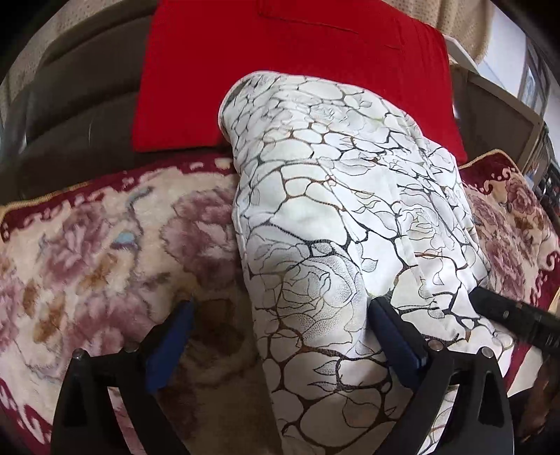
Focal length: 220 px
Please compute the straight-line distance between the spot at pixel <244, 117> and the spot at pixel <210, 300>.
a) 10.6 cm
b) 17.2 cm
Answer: b) 17.2 cm
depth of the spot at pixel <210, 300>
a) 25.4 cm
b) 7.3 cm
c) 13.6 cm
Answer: c) 13.6 cm
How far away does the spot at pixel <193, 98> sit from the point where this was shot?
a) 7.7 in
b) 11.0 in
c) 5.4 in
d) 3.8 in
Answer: b) 11.0 in
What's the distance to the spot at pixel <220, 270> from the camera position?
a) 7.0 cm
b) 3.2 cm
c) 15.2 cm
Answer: c) 15.2 cm
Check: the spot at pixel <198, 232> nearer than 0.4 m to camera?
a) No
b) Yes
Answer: b) Yes
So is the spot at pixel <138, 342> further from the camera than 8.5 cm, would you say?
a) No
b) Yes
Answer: b) Yes
